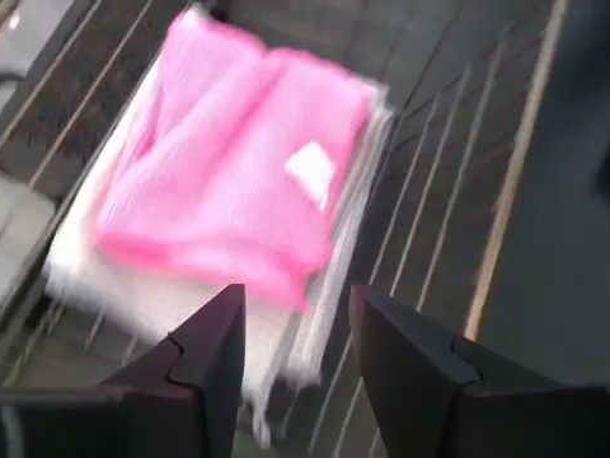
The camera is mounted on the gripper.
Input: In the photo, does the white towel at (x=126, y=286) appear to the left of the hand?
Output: Yes
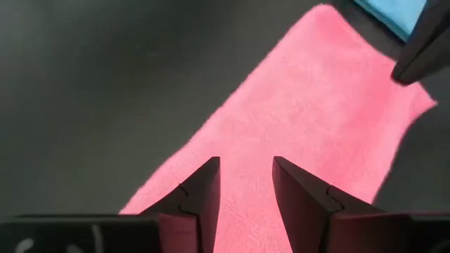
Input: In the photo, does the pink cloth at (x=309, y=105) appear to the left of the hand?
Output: No
